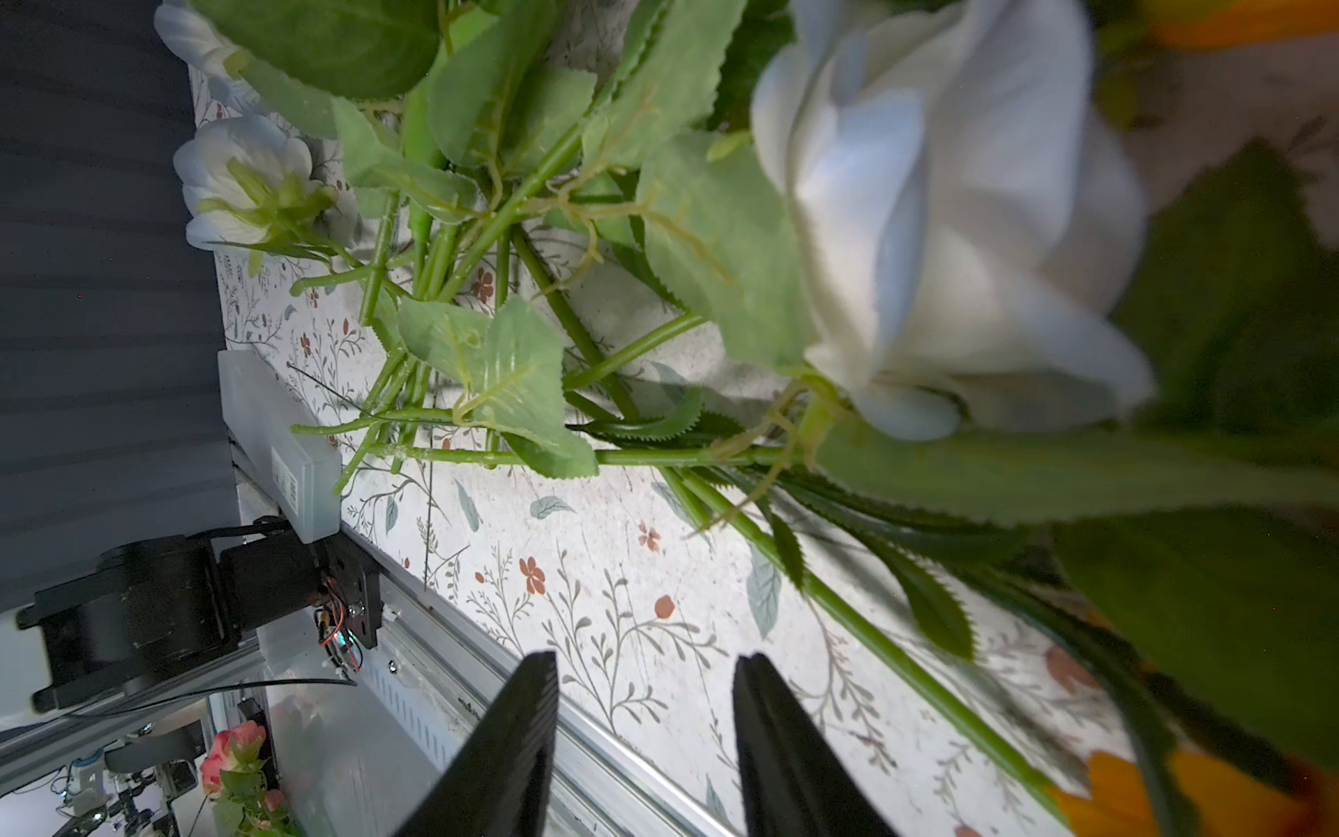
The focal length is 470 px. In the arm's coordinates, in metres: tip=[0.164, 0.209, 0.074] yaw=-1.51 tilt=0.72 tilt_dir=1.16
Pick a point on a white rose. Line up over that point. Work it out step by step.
White rose: pixel (941, 155)
Going straight down, the gripper lands at: (769, 569)
Offset right in the image ≈ 0.043 m
Offset up in the image ≈ 0.085 m
Image right, in the arm's axes = (cos(yaw), sin(yaw)) = (cos(-1.51), sin(-1.51)) = (0.061, -0.998)
Image up, in the arm's axes = (-sin(yaw), cos(yaw)) = (0.998, 0.061)
Move = offset right × image right + offset up × image up = 0.043 × (0.061, -0.998) + 0.085 × (0.998, 0.061) = (0.087, -0.038) m
Target = tip + move = (0.164, 0.209) + (0.087, -0.038) = (0.251, 0.171) m
Length of the move = √(0.087² + (-0.038)²) = 0.095 m
Already lined up (within 0.02 m)? 0.095 ≥ 0.02, so no
